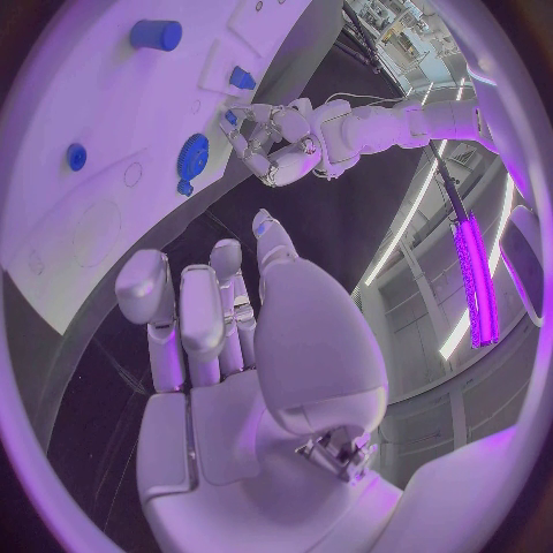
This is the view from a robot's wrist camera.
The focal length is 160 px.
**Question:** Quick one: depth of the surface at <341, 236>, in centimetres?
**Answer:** 104.9 centimetres

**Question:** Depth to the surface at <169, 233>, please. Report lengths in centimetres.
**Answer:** 26.5 centimetres

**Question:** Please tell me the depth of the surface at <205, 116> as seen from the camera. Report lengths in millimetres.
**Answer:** 163 millimetres

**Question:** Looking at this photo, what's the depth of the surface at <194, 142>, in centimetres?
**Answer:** 16.6 centimetres

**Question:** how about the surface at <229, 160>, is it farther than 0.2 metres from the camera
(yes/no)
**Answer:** yes

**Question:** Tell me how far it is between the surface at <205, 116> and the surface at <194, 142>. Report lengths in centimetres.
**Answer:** 3.6 centimetres

